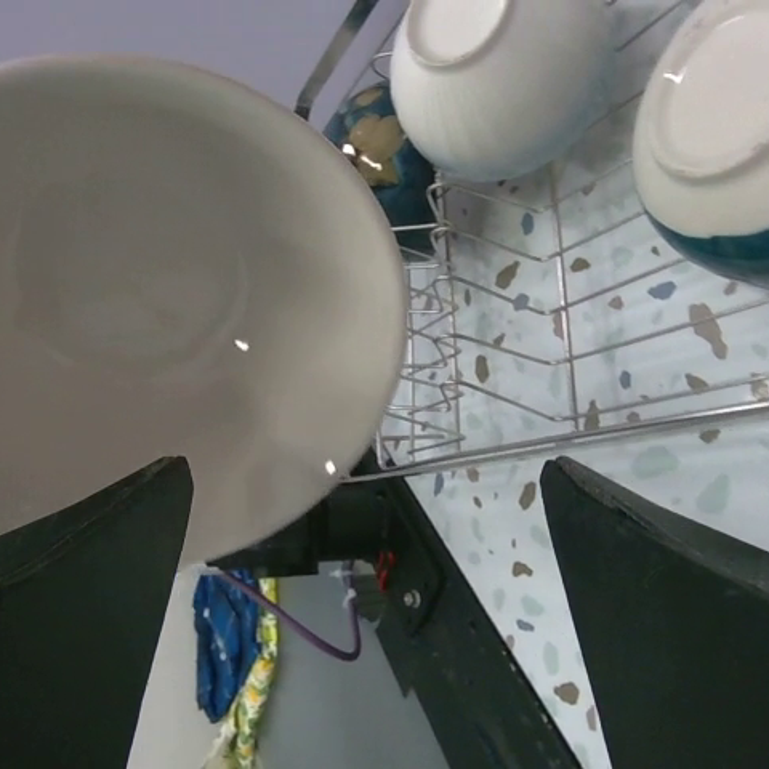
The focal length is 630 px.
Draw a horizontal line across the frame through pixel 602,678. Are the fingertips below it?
no
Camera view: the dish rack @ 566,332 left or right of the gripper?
right
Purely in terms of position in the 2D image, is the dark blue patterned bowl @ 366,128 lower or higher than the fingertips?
higher
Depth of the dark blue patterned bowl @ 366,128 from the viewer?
about 383 mm
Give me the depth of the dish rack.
about 373 mm
